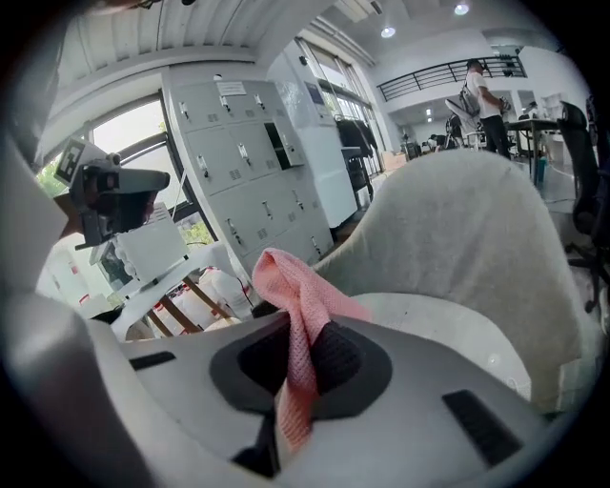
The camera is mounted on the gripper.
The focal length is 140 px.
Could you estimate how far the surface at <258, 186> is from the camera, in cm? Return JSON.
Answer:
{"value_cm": 105.9}
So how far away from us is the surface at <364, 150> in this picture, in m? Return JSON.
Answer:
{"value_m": 2.256}
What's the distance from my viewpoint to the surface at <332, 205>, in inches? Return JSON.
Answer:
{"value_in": 56.6}
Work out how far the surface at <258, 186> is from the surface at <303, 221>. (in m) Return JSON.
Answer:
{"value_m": 0.485}
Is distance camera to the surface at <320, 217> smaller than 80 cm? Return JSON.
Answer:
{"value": false}
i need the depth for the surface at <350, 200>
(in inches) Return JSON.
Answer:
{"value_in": 62.9}
